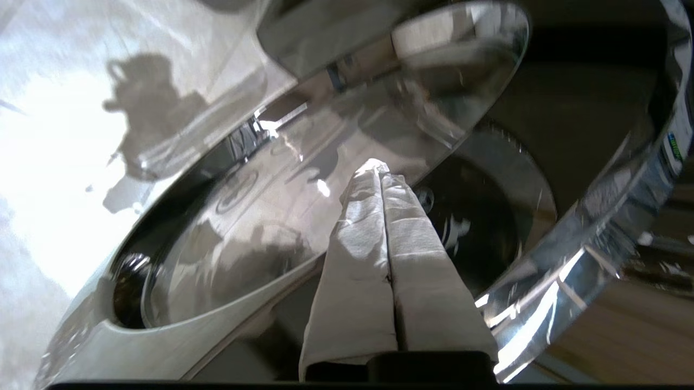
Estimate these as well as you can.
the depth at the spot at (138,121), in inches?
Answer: approximately 30.7 inches
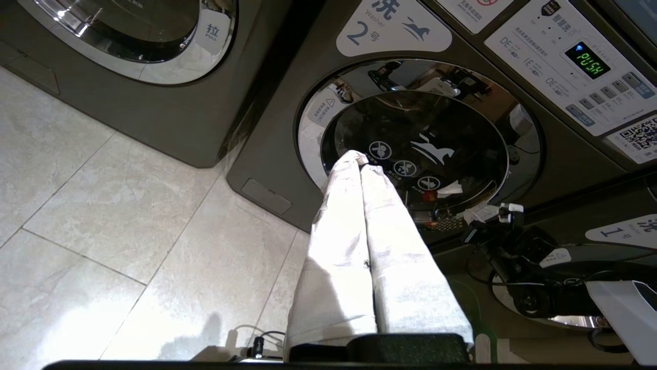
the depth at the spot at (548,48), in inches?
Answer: approximately 19.3 inches
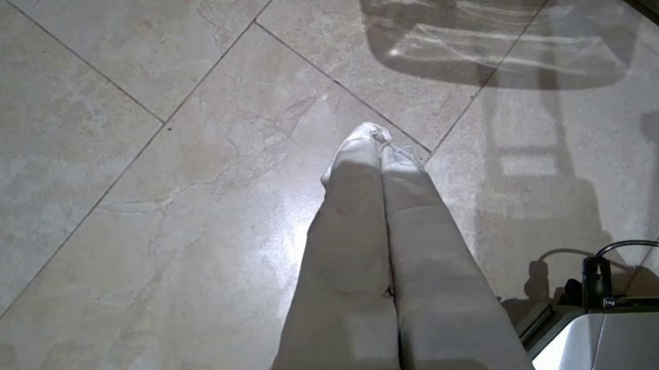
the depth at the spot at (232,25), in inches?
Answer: approximately 30.3 inches
